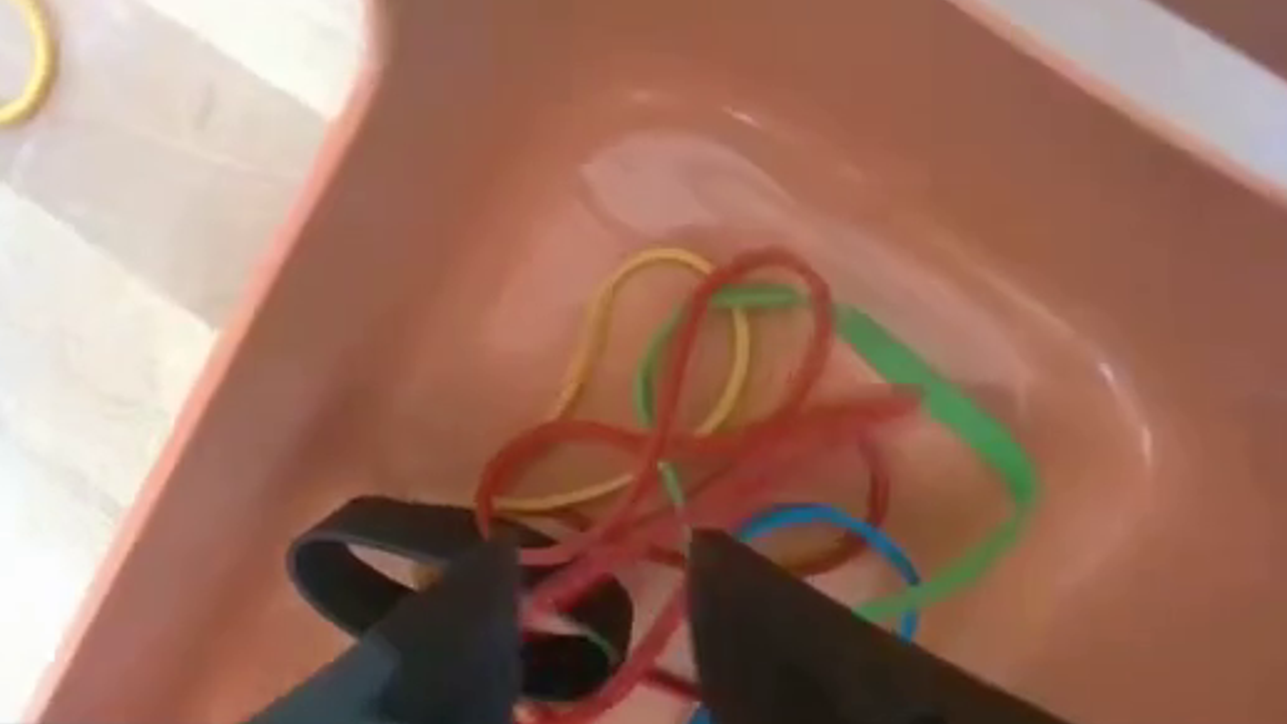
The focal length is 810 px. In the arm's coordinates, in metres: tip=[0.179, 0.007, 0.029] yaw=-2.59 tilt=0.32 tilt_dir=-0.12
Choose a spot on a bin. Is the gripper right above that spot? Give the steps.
Bin: pixel (389, 284)
Where the gripper would land: (642, 499)
Offset right in the image ≈ -0.042 m
Offset up in the image ≈ 0.037 m
Image right, in the arm's axes = (cos(yaw), sin(yaw)) = (cos(-2.59), sin(-2.59)) = (-0.852, -0.524)
Image up, in the arm's axes = (-sin(yaw), cos(yaw)) = (0.524, -0.852)
Move = offset right × image right + offset up × image up = -0.042 × (-0.852, -0.524) + 0.037 × (0.524, -0.852) = (0.055, -0.010) m
Goal = tip + move = (0.179, 0.007) + (0.055, -0.010) = (0.234, -0.003) m
Distance to move = √(0.055² + (-0.010)²) = 0.056 m
Lined up (within 0.02 m)? 0.056 ≥ 0.02, so no
